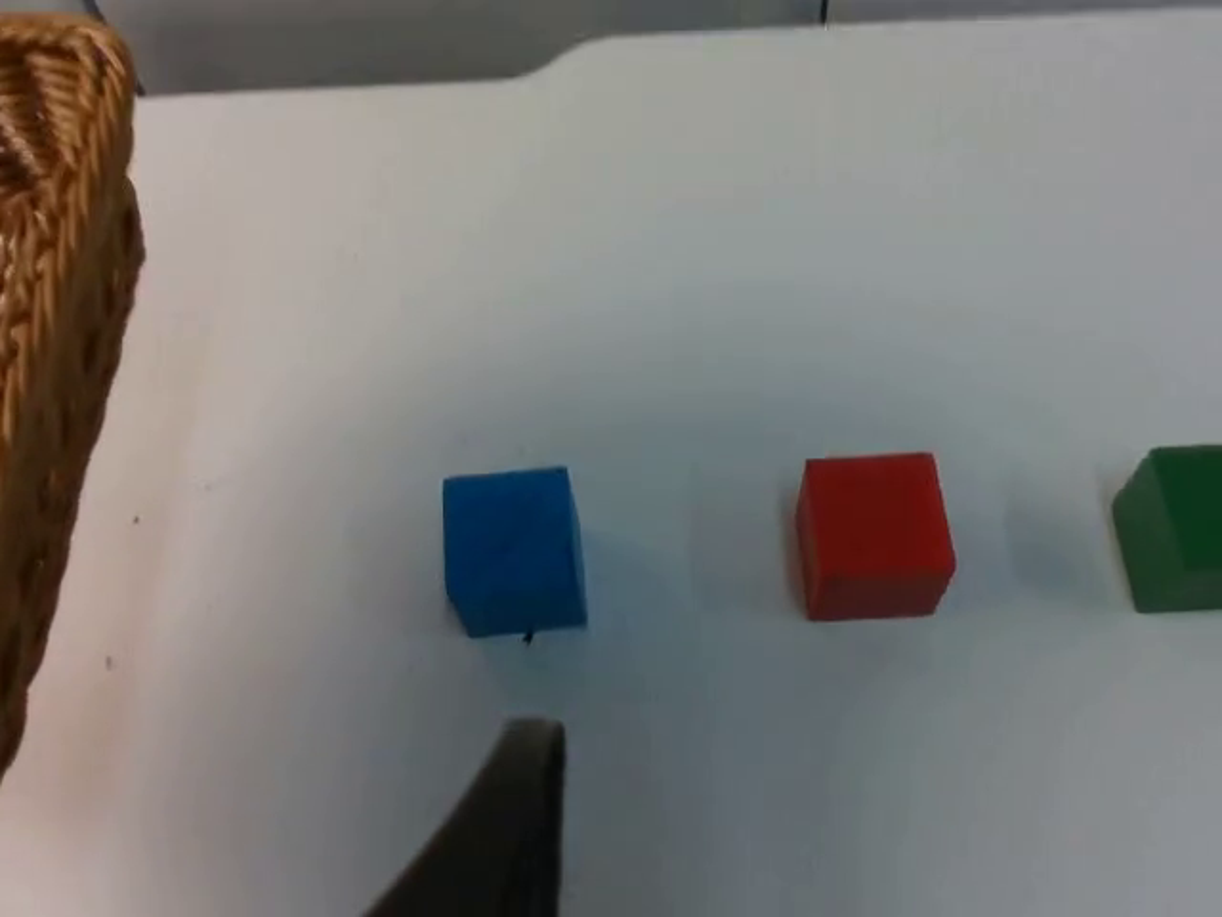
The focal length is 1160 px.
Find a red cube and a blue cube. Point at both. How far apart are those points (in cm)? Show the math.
Red cube: pixel (875, 545), depth ≈ 40.7 cm
Blue cube: pixel (516, 581), depth ≈ 40.8 cm
Gap across the image ≈ 12.6 cm
Depth gap = 40.8 - 40.7 = 0.1 cm
Distance = sqrt(gap across the image^2 + depth gap^2) = sqrt(12.6^2 + 0.1^2) = 12.6 cm
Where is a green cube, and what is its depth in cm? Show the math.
Pixel: (1169, 507)
Edges: (1167, 447), (1167, 610)
Size in the image = 610 - 447 = 163 px
Physical size ≈ 6.0 cm
Depth = focal length * physical size / size in the image = 1160 * 6.0 / 163 = 42.7 cm
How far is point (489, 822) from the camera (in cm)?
9.2
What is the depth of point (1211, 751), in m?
0.41
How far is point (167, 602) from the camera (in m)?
0.47
